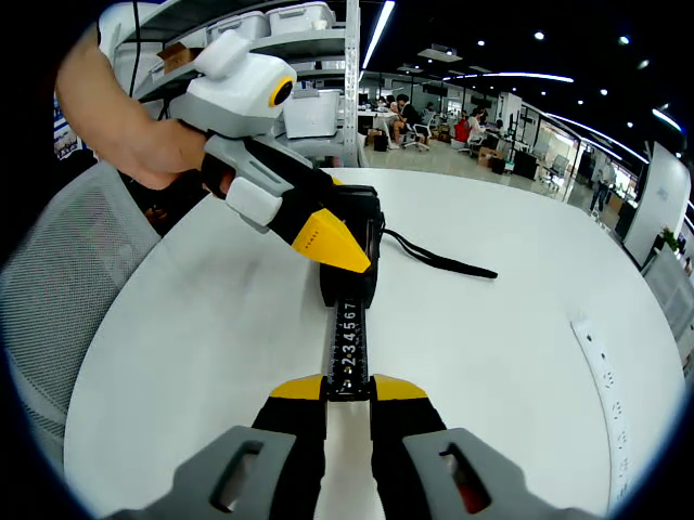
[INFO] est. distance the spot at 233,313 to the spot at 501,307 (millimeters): 257
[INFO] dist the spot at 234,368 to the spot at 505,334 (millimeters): 231
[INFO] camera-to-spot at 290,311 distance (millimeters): 190
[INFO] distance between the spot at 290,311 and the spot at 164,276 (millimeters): 186
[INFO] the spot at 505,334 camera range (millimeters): 169
